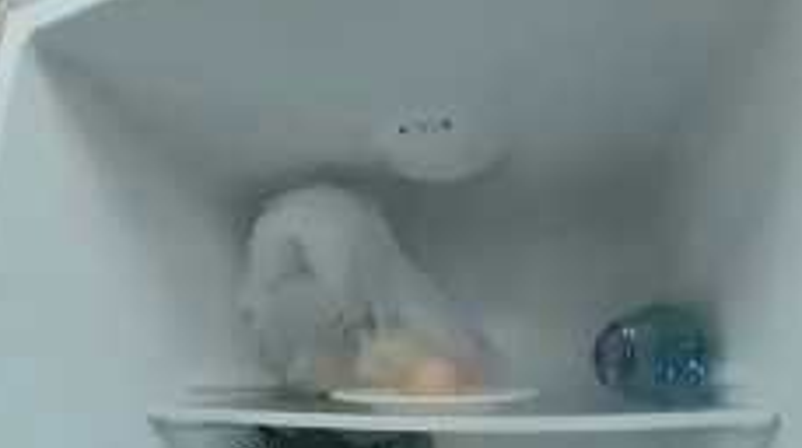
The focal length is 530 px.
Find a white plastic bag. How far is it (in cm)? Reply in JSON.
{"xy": [337, 299], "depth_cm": 46.0}
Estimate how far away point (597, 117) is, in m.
0.356
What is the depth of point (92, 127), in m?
0.324
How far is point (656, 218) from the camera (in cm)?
47.2
